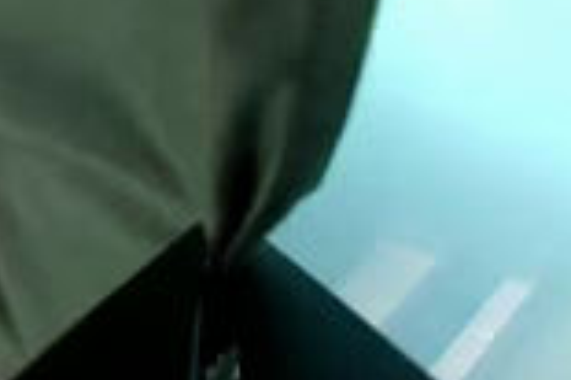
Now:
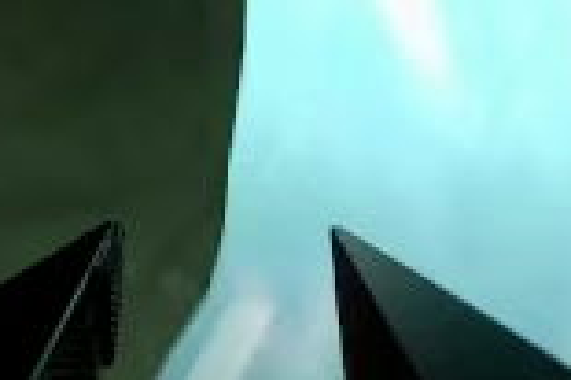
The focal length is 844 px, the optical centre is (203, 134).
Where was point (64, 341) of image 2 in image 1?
on the gripper
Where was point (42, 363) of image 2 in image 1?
on the gripper
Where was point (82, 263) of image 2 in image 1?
on the gripper
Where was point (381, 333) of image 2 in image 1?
on the gripper
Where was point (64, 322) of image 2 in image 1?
on the gripper
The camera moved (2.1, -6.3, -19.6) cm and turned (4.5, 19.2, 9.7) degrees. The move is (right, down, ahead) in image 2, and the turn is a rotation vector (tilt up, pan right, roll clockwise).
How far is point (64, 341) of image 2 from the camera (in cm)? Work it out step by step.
In image 1: it moves with the camera, so can't triangulate
Estimated depth ≈ 15.5 cm
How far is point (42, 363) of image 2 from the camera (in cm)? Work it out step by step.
In image 1: it moves with the camera, so can't triangulate
Estimated depth ≈ 14.2 cm
